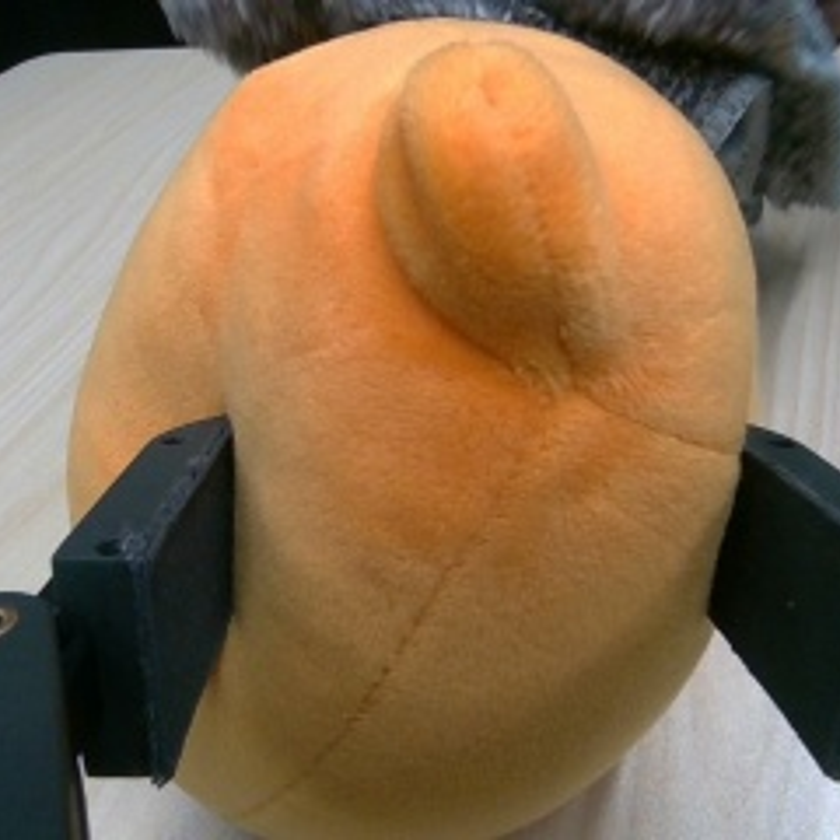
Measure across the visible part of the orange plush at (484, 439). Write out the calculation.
Physical size ~ 8.7 cm
Edge pixels: (79, 399), (737, 465)
Apparent size = sqrt((737 - 79)**2 + (465 - 399)**2) = 661 px
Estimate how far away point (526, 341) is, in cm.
7.4
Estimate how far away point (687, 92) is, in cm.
16.8
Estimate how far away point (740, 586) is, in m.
0.087
